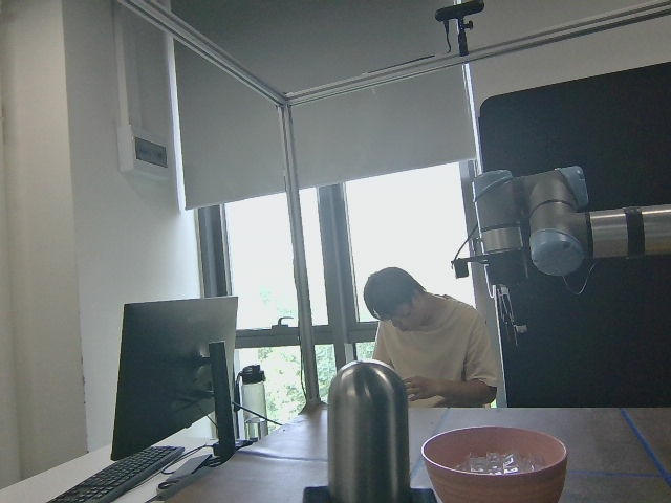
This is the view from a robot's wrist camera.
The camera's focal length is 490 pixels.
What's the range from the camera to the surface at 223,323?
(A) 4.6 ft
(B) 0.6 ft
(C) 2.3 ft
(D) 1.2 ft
(A)
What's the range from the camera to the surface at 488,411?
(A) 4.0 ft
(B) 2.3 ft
(A)
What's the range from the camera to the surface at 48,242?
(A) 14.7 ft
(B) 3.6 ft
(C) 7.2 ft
(C)
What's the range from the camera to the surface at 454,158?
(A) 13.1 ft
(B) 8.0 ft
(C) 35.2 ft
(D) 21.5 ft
(B)
